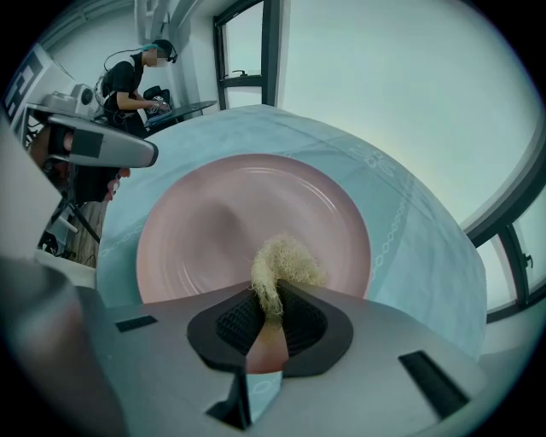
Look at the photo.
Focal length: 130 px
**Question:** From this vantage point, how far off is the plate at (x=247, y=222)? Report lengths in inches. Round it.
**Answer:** Around 7 inches.

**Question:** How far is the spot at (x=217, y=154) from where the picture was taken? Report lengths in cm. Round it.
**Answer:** Depth: 26 centimetres.

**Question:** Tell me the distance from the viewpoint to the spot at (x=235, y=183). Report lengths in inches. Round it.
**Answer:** It's roughly 8 inches from the lens.

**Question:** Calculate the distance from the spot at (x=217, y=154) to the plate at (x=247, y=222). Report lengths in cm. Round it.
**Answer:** Roughly 19 centimetres in a straight line.

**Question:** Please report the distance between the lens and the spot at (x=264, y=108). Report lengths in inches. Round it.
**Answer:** It's 22 inches away.

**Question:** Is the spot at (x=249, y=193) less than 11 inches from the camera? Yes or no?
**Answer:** Yes

